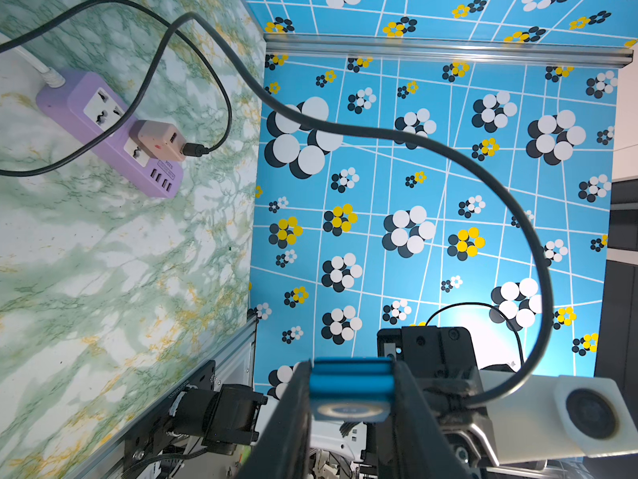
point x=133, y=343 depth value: 41 centimeters
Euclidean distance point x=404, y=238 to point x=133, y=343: 63 centimeters
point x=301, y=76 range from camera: 76 centimeters
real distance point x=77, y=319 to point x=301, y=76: 71 centimeters
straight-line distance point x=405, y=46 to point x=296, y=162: 42 centimeters
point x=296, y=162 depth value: 79 centimeters
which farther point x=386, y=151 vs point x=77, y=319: point x=386, y=151
